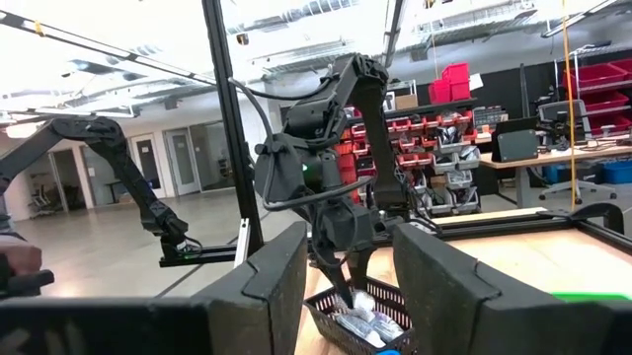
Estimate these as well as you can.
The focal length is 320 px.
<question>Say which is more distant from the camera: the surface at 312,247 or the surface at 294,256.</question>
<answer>The surface at 312,247 is farther.</answer>
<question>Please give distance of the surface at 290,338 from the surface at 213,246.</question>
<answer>They're about 80.9 cm apart.</answer>
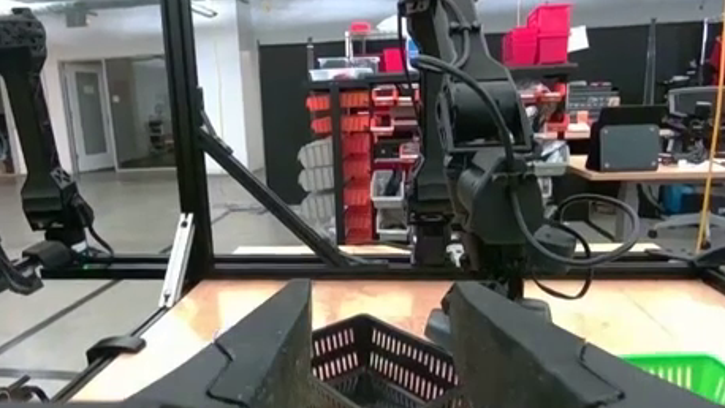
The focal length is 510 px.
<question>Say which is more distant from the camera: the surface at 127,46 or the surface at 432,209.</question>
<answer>The surface at 127,46 is farther.</answer>
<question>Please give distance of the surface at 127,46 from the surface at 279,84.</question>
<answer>They're about 168.7 cm apart.</answer>
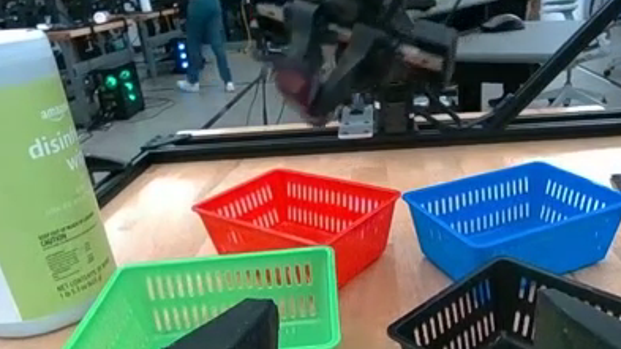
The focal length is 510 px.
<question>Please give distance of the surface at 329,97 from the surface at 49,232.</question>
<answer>They're about 23.7 cm apart.</answer>
